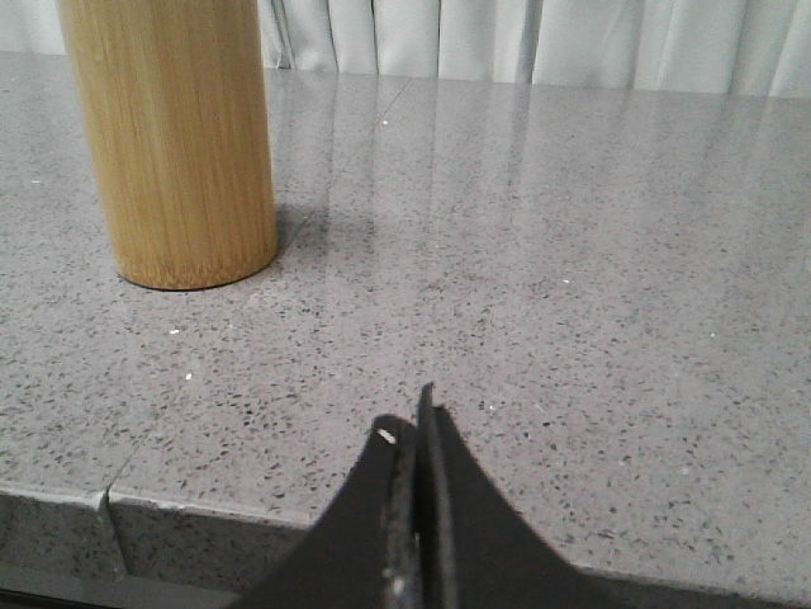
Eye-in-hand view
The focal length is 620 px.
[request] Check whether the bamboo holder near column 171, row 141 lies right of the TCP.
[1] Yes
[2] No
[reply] 2
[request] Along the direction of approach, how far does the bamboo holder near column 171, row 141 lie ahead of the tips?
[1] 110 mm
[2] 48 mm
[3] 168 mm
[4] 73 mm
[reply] 3
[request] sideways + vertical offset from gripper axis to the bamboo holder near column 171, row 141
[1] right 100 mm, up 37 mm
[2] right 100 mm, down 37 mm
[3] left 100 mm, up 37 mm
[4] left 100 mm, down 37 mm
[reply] 3
